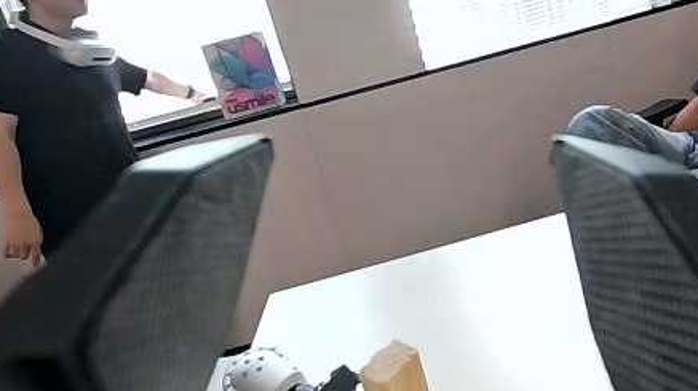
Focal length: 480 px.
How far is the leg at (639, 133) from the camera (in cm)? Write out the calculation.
Actual size ≈ 36.1 cm
Edges: (575, 116), (692, 147)
Size in the image = sqrt((692 - 575)^2 + (147 - 116)^2) = 121 px
Depth = focal length * actual size / size in the image = 480 * 36.1 / 121 = 143.2 cm
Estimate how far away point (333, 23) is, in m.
1.80
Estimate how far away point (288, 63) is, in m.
1.83
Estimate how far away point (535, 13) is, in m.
1.98
